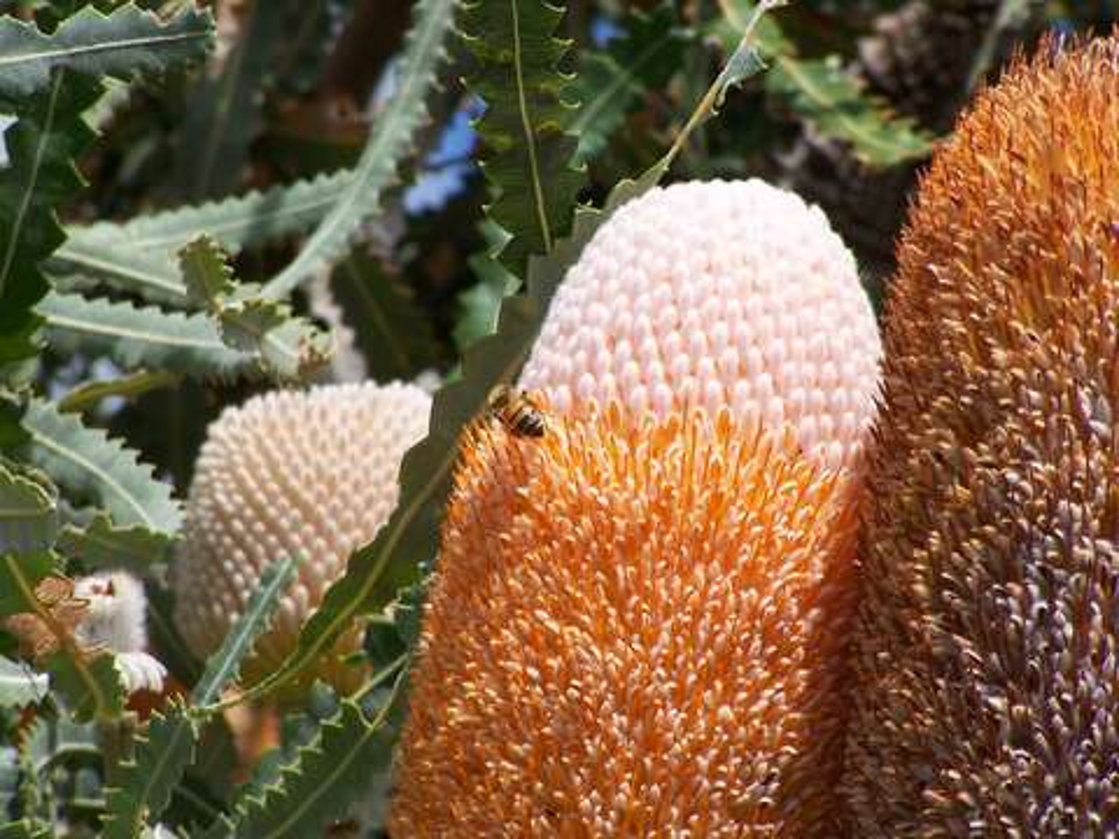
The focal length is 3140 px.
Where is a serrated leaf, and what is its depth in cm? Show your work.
Location: (210, 222)
Opposite edges: (59, 257), (353, 178)
Size in the image = √((353 - 59)² + (257 - 178)²) = 304 px
Actual size ≈ 7.7 cm
Distance = focal length · actual size / size in the image = 3140 · 7.7 / 304 = 79.5 cm
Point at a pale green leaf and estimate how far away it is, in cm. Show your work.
Location: (99, 469)
Opposite edges: (24, 416), (178, 525)
Size in the image = √((178 - 24)² + (525 - 416)²) = 189 px
Actual size ≈ 4.4 cm
Distance = focal length · actual size / size in the image = 3140 · 4.4 / 189 = 73.1 cm
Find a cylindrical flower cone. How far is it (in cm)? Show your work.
Location: (290, 509)
Opposite edges: (199, 653), (367, 385)
Size in the image = √((367 - 199)² + (653 - 385)²) = 316 px
Actual size ≈ 7.2 cm
Distance = focal length · actual size / size in the image = 3140 · 7.2 / 316 = 71.5 cm
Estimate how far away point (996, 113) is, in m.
0.532
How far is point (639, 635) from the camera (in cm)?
52.8
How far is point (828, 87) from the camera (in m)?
0.833
